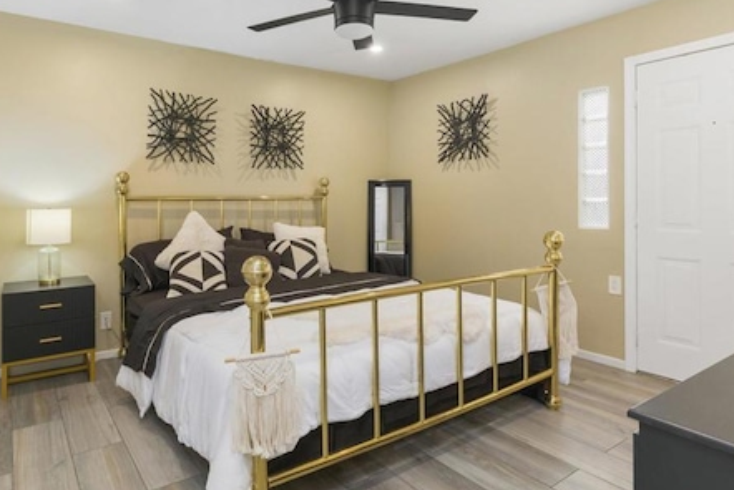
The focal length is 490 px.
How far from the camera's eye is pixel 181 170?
12.8 ft

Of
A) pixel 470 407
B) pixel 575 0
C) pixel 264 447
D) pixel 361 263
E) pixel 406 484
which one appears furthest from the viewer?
pixel 361 263

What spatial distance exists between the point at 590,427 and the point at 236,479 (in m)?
1.96

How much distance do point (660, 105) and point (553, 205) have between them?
3.01 ft

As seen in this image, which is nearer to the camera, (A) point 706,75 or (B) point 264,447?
(B) point 264,447

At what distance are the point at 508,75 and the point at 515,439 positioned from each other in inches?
118

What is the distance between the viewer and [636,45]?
360cm

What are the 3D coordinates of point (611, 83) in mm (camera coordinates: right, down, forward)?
(1691, -1114, 3719)

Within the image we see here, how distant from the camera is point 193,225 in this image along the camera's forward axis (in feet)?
11.6

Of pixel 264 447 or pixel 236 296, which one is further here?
pixel 236 296

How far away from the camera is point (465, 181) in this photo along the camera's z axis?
4650 millimetres

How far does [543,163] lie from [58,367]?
3972 mm

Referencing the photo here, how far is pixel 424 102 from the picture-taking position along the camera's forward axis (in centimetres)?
501

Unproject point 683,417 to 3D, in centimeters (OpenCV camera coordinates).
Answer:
(53, 30, 88)

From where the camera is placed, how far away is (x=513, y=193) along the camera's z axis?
4.26 metres

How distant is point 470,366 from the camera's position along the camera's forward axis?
2.50 meters

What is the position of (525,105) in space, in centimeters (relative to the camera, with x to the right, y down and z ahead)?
(125, -111, 418)

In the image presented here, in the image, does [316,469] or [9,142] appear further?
[9,142]

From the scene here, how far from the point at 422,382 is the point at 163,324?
4.40 ft

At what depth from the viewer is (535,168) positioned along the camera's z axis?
412 centimetres

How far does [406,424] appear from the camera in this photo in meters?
2.22

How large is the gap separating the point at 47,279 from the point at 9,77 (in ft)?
4.56

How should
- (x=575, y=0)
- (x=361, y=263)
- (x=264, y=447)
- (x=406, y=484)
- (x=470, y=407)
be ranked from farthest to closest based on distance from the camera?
(x=361, y=263)
(x=575, y=0)
(x=470, y=407)
(x=406, y=484)
(x=264, y=447)
